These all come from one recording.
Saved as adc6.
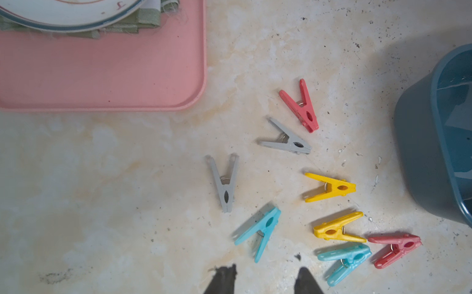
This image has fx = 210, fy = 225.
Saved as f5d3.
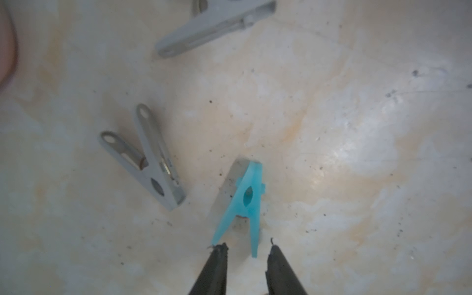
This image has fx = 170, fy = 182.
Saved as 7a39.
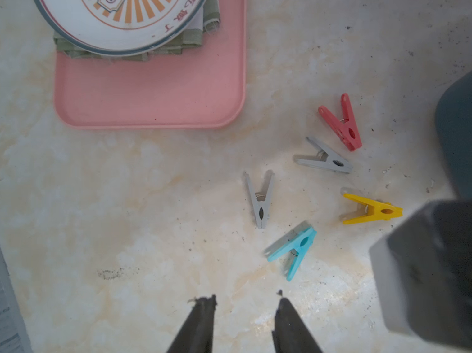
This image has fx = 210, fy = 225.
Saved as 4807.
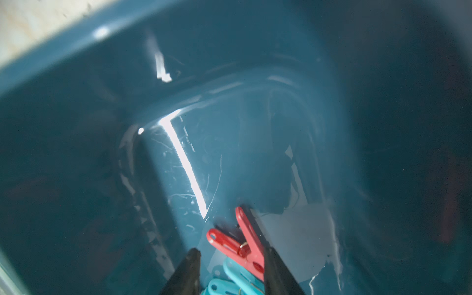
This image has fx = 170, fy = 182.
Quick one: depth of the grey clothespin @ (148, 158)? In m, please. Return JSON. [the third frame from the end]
{"value_m": 0.086}
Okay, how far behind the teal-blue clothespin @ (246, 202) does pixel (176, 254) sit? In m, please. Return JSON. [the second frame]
{"value_m": 0.027}
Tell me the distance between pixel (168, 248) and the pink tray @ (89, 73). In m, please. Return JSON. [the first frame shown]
{"value_m": 0.190}
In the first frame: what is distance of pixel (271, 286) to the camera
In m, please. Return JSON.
{"value_m": 0.207}
